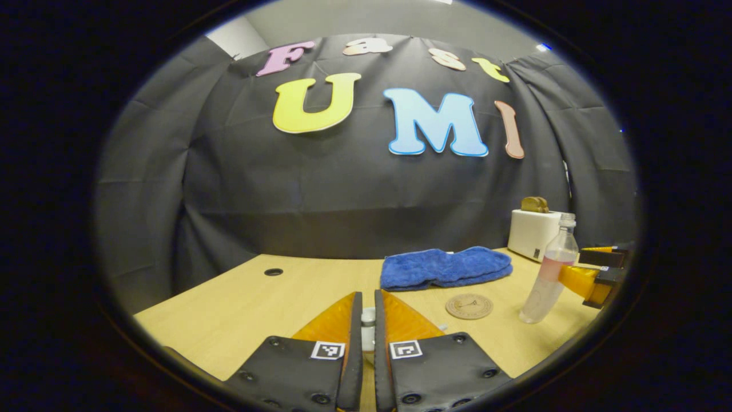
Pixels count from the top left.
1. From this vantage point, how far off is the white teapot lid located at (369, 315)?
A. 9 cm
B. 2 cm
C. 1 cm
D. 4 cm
A.
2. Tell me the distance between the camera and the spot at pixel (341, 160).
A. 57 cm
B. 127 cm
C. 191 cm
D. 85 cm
A.
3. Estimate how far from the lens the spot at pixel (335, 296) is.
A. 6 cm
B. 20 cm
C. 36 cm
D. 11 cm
C.
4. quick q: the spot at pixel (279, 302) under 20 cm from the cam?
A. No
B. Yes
A.
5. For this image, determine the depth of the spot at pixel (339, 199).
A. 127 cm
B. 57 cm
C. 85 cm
B.
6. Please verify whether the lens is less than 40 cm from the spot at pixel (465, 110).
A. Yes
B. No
B.
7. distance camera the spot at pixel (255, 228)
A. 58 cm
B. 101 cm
A.
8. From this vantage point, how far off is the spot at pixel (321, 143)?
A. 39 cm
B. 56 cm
B.
